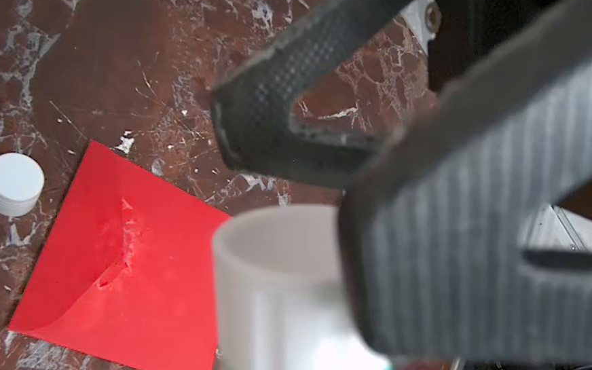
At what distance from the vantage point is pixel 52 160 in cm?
26.4

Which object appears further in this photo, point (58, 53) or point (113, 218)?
point (58, 53)

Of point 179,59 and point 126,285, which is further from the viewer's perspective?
point 179,59

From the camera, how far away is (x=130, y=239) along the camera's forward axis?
26.8 cm

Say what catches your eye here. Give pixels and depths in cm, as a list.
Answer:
- white cap [13, 183]: 22.7 cm
- red envelope [124, 269]: 25.9 cm

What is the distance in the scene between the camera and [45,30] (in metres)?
0.292

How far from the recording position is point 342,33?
0.092m

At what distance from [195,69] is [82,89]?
0.087m

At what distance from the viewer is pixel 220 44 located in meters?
0.378

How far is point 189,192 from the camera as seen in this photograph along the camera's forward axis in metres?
0.309

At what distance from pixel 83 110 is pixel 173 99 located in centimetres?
6.3

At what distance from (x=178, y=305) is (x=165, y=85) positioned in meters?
0.145

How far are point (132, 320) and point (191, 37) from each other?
0.206 meters

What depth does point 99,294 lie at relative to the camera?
24.6 cm

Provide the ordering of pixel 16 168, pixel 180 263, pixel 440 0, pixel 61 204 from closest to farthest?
pixel 440 0, pixel 16 168, pixel 61 204, pixel 180 263

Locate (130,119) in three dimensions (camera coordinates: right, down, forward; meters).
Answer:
(-0.106, -0.038, 0.304)

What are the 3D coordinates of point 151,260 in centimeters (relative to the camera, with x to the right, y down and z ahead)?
(-8.6, 4.3, 27.1)

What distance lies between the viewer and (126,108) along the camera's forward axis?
1.001ft
